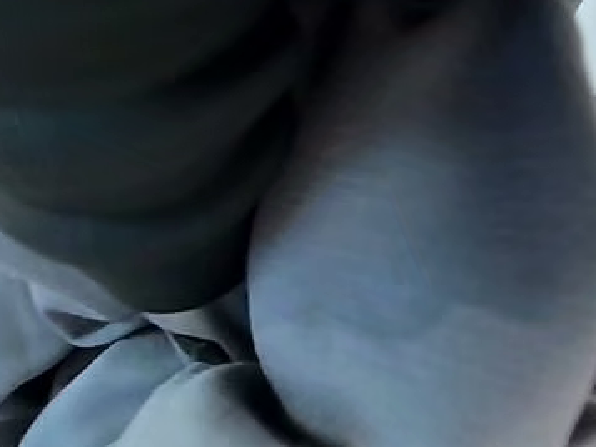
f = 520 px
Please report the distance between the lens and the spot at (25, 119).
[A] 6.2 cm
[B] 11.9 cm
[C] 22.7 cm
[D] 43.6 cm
[A]
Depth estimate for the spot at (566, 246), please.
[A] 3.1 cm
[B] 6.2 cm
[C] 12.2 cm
[B]
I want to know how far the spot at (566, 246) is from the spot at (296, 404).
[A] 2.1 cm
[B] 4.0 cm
[B]
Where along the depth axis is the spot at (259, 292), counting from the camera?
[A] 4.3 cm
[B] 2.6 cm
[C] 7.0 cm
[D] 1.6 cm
[C]
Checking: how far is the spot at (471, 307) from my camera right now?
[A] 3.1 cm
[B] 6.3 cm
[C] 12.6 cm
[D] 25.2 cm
[B]
